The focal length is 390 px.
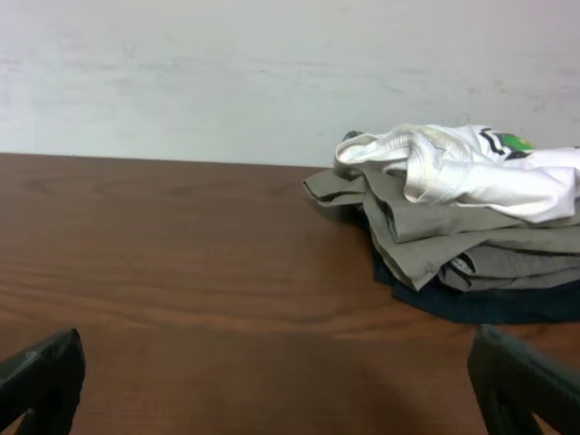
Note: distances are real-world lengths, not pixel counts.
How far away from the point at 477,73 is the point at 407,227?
34.6 centimetres

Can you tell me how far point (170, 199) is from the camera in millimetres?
505

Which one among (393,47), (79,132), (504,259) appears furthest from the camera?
(79,132)

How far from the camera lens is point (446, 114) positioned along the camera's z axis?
22.97 inches

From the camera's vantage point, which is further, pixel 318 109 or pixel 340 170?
pixel 318 109

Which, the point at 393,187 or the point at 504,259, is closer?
the point at 504,259

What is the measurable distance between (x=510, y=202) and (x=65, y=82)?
58.2 cm

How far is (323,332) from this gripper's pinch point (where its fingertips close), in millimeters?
241

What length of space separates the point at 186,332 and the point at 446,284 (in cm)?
22.1

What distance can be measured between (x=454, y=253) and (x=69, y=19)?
21.76 inches

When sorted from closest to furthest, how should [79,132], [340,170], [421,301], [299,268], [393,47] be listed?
[421,301] < [299,268] < [340,170] < [393,47] < [79,132]

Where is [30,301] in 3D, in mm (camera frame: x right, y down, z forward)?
(-228, 74, 333)

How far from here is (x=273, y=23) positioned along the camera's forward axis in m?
0.517

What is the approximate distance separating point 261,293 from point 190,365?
9.7 cm

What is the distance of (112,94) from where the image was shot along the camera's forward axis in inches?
22.04

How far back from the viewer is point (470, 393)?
11.25 inches

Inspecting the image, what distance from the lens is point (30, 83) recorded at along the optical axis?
1.807 ft

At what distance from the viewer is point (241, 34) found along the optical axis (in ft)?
1.714

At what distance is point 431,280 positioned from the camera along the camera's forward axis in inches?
14.01

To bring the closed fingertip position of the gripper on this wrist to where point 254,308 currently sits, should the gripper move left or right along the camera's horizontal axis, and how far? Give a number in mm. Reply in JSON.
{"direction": "left", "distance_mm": 27}

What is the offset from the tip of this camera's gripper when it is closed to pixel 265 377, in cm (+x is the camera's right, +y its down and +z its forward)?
(-1.4, 8.2, 19.0)

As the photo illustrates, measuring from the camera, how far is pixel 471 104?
577 millimetres

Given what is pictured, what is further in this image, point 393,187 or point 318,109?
point 318,109

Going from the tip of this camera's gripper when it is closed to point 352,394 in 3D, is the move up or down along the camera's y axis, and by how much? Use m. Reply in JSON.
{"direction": "down", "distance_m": 0.091}

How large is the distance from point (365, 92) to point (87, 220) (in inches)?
16.06

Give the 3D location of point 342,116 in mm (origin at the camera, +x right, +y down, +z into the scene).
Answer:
(77, -149, 583)

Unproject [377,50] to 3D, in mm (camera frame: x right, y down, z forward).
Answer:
(119, -228, 537)
